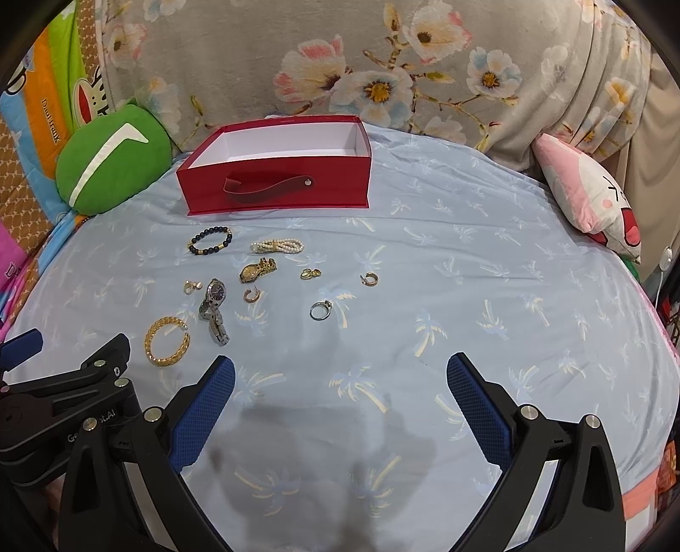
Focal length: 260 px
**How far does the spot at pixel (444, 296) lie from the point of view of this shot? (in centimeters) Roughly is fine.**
29

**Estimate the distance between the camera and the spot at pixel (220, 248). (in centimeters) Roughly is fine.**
34

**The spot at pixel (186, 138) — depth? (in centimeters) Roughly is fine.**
57

